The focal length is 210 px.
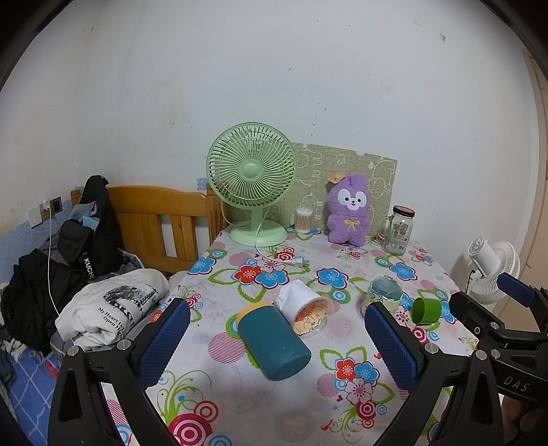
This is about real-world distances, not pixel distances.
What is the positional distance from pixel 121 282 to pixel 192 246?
323mm

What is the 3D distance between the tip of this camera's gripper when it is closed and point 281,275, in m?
0.34

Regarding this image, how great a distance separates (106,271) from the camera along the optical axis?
656 millimetres

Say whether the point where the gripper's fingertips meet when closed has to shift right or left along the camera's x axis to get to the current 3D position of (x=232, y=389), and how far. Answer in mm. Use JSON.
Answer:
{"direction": "left", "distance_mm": 57}

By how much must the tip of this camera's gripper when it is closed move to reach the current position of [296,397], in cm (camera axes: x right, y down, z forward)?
(2.7, 16.7, 8.3)

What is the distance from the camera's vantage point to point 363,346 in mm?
288

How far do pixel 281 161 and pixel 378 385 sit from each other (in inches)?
18.99

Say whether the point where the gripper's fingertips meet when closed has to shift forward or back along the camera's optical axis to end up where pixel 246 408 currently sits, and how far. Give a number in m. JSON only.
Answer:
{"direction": "forward", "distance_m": 0.063}

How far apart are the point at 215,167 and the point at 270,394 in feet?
1.55

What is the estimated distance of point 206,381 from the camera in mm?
224

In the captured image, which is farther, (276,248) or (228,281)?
(276,248)

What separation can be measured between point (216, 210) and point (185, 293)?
0.38m

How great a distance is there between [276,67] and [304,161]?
34.7cm

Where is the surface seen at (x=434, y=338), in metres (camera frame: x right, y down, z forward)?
(0.297, 0.187, 0.279)

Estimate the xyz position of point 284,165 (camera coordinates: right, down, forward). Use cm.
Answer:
(2.1, -17.5, 47.8)

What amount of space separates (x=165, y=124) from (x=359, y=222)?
2.512ft

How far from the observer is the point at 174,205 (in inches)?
28.06

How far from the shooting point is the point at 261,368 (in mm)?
237

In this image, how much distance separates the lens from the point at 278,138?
45.2 cm

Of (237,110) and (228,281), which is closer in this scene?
(228,281)

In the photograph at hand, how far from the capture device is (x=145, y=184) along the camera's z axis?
0.73m

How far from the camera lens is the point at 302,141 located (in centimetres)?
62.6

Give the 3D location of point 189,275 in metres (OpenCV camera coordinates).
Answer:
(-0.195, 0.082, 0.441)

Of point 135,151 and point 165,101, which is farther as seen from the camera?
point 135,151

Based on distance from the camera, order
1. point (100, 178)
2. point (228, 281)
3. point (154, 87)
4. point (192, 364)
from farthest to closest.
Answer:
point (100, 178) → point (154, 87) → point (228, 281) → point (192, 364)

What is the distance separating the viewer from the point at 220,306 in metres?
0.36

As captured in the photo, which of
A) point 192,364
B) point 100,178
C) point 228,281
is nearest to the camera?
point 192,364
